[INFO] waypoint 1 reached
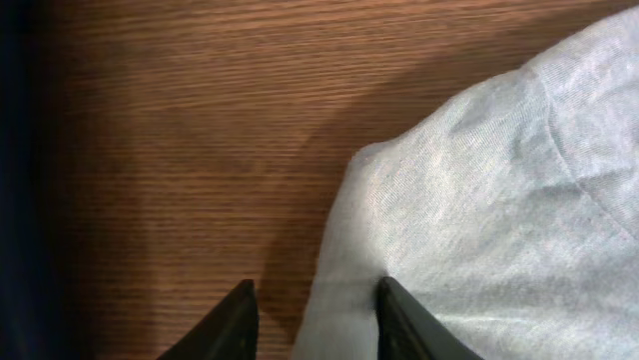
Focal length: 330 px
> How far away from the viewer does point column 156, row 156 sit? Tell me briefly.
Maybe 4.5 inches.
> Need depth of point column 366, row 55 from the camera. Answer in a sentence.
Point column 366, row 55 sits about 4.5 inches away.
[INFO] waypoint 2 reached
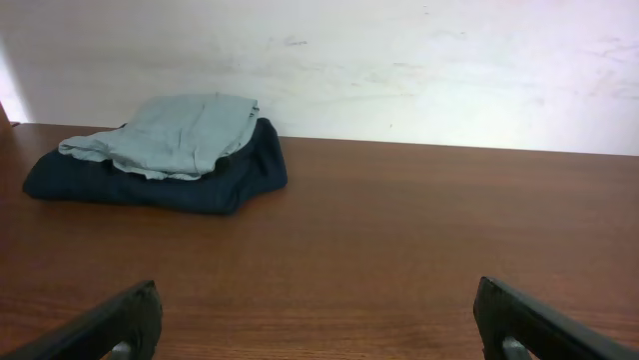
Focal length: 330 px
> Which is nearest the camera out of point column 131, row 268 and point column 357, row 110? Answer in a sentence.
It looks like point column 131, row 268 is nearer.
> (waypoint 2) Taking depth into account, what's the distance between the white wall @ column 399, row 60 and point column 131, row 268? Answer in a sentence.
They're about 19.5 inches apart.
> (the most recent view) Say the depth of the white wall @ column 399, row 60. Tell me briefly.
Somewhere near 21.9 inches.
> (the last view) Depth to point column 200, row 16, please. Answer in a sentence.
It's 20.7 inches away.
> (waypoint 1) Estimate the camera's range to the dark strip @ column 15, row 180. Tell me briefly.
4.1 inches, roughly.
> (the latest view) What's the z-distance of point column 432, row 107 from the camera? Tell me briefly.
Maybe 23.5 inches.
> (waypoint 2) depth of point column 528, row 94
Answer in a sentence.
It's about 22.9 inches away.
